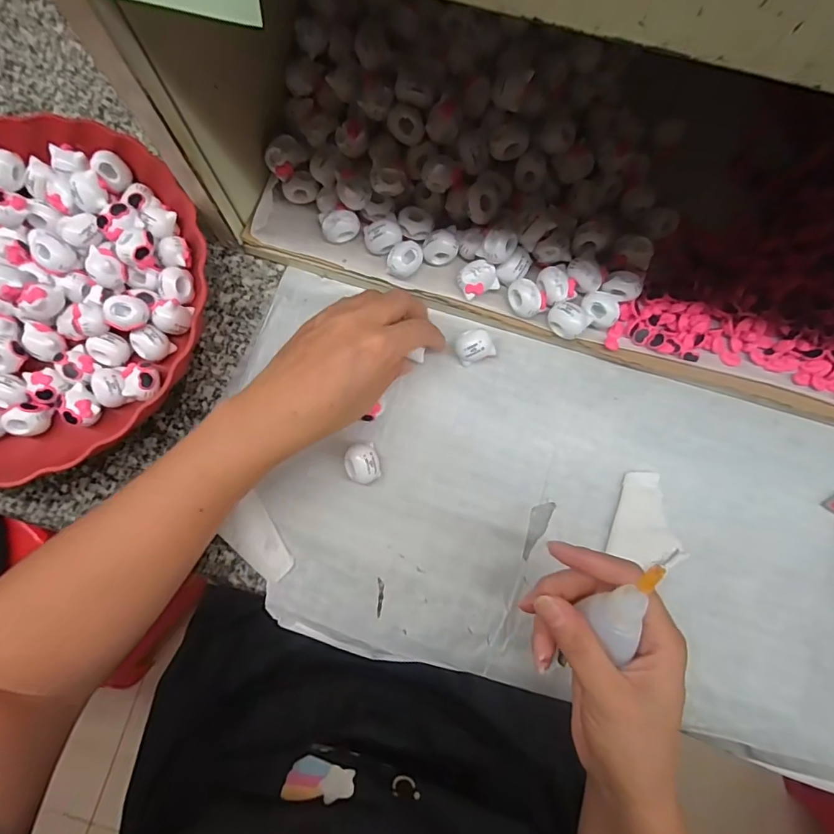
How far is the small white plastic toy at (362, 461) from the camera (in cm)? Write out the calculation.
Edges: (362, 443), (362, 485)
Real size ≈ 2.7 cm
Apparent size = 485 − 443 = 42 px
Focal length ≈ 480 px
Depth = focal length × real size ÷ apparent size = 480 × 2.7 ÷ 42 = 30.9 cm
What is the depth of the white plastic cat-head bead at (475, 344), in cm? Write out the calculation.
Edges: (454, 351), (492, 340)
Real size ≈ 2.7 cm
Apparent size = √((492 − 454)² + (351 − 340)²) = 40 px
Depth = focal length × real size ÷ apparent size = 480 × 2.7 ÷ 40 = 32.4 cm
